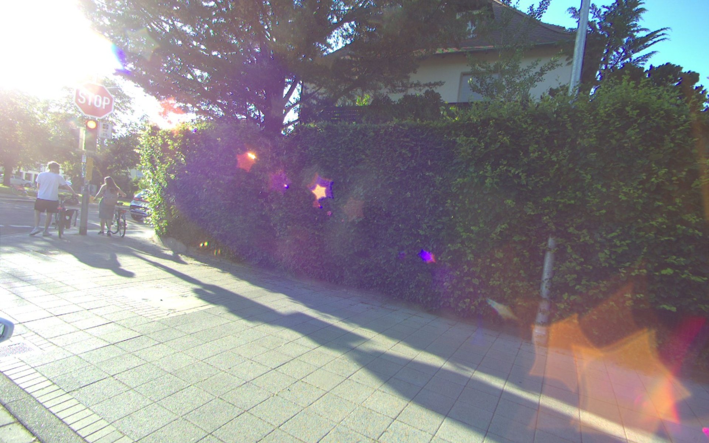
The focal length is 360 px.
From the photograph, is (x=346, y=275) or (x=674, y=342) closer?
(x=674, y=342)

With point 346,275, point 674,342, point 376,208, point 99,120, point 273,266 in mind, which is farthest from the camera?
point 99,120

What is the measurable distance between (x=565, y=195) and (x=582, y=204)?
0.22 m

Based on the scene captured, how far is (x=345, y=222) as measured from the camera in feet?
20.1

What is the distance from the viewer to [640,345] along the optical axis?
4.32 metres

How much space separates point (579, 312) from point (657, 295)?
810mm

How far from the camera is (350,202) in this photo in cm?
620

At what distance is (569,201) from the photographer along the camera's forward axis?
14.9 feet

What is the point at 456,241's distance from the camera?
17.5 feet

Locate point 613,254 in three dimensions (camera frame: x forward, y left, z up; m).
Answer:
(4.39, -3.10, -0.27)

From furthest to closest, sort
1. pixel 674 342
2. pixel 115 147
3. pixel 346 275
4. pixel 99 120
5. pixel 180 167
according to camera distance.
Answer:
pixel 115 147, pixel 99 120, pixel 180 167, pixel 346 275, pixel 674 342

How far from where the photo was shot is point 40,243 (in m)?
8.36

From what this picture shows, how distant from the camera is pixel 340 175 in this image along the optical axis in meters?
6.22

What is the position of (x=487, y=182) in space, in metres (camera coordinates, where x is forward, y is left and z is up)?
(4.84, -1.75, 0.62)

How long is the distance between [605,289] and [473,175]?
2.09 metres

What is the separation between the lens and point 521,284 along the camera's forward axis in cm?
488

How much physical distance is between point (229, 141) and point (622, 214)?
22.0 feet

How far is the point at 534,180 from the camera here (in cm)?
477

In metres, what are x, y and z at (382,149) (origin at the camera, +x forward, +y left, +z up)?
(5.88, -0.43, 1.27)

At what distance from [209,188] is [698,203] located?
310 inches

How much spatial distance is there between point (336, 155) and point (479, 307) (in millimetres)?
3292

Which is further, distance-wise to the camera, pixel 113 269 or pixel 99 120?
pixel 99 120

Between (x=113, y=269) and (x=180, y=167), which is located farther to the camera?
(x=180, y=167)
